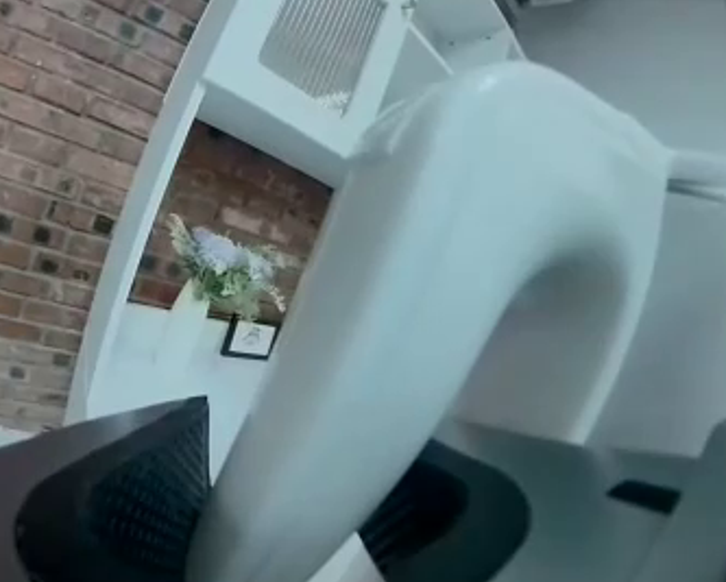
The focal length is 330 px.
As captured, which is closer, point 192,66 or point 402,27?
point 192,66

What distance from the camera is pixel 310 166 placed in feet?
2.242

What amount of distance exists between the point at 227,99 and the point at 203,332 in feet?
1.820

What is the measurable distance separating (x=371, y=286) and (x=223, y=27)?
0.468 meters

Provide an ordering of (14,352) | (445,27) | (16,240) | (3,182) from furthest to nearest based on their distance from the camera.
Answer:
1. (445,27)
2. (14,352)
3. (16,240)
4. (3,182)

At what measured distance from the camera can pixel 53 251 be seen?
19.19 inches

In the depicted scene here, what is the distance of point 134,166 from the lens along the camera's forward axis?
543 millimetres

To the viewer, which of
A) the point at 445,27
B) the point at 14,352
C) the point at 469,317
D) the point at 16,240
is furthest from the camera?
the point at 445,27

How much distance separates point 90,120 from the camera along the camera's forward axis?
444 millimetres

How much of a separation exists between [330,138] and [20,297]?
72.9cm

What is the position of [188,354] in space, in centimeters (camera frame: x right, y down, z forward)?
(-33.1, 13.5, 58.4)

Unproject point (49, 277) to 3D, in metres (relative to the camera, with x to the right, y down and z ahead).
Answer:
(-0.654, 0.000, 0.498)

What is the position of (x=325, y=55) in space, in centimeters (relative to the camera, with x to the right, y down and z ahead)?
(-4.1, -36.8, 43.7)

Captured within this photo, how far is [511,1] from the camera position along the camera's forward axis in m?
1.343

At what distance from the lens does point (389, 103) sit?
0.900m

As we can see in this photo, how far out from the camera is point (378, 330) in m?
0.056

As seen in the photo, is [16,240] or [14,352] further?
[14,352]

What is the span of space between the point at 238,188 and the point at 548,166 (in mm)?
789

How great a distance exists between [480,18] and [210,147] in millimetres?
864

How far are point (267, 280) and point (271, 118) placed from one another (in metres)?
0.282

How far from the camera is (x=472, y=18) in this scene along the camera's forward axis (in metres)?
0.788

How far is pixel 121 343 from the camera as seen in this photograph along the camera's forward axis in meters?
0.604

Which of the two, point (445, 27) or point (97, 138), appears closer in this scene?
point (97, 138)
